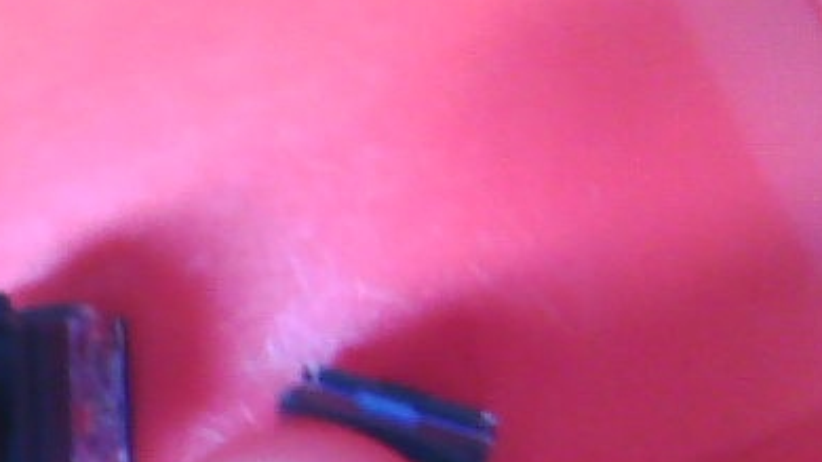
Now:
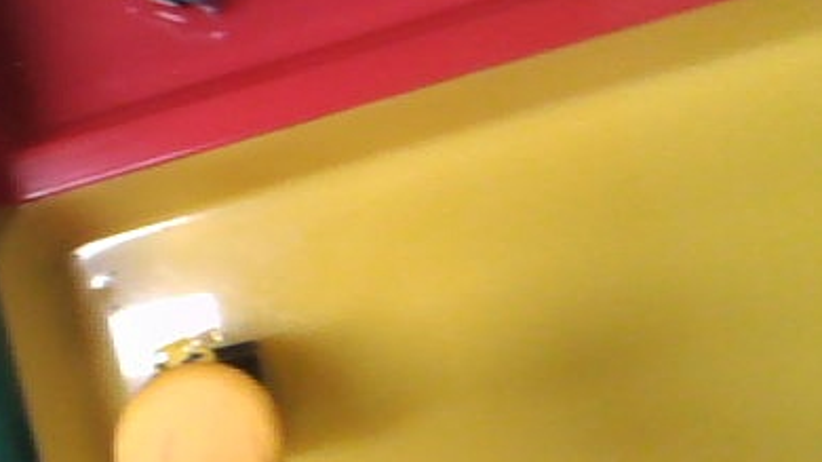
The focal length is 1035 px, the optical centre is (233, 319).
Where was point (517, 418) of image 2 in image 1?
out of view
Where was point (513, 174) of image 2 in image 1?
out of view
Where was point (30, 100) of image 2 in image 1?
out of view
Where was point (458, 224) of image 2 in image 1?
out of view
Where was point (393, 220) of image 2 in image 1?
out of view
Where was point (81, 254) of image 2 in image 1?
out of view
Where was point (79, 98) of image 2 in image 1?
out of view
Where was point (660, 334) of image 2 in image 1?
out of view
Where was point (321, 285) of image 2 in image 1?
out of view
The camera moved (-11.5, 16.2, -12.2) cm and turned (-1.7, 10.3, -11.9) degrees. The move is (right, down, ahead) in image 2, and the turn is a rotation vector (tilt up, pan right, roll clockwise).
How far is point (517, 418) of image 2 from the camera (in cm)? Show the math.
In image 1: out of view, so can't triangulate
Estimated depth ≈ 30.0 cm
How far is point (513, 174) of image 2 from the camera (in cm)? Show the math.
In image 1: out of view, so can't triangulate
Estimated depth ≈ 29.8 cm
